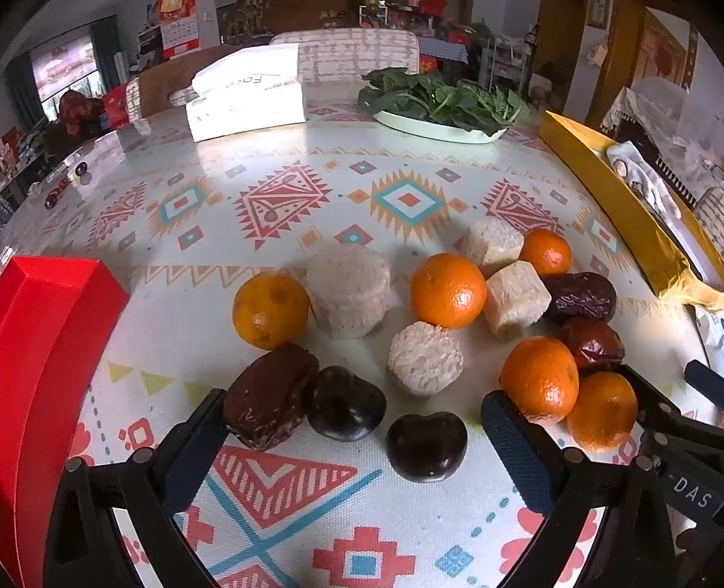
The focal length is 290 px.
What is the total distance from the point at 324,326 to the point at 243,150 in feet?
0.76

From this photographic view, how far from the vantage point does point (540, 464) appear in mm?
59

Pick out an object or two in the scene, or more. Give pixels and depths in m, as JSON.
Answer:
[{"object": "patterned worktop", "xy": [312, 509], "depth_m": 0.084}, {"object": "glossy dark plum", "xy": [426, 446], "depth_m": 0.081}]

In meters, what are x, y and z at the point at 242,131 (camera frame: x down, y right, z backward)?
(-0.191, -0.138, -0.281)

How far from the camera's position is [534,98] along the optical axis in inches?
90.66

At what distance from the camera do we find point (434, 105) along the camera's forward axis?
253 mm

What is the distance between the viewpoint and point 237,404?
3.35 inches

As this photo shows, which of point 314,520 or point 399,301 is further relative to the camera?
point 399,301

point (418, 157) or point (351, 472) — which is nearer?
point (351, 472)

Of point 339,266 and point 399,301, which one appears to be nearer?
point 339,266

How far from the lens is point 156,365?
0.383ft

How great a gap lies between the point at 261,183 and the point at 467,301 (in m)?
0.18

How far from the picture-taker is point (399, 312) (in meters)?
0.14

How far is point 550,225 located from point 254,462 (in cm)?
24.2

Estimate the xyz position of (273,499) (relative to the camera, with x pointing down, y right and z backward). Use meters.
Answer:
(0.077, -0.033, -0.086)

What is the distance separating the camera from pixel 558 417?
8.4 centimetres

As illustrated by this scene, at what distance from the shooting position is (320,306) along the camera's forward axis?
0.11 meters

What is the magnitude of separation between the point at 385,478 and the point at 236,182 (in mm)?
230
